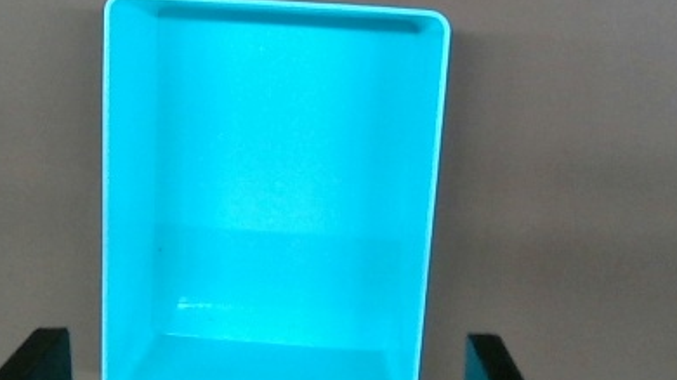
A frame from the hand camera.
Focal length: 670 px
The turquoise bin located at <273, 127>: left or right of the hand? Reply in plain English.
To center on the turquoise bin located at <273, 127>, the arm must translate left.

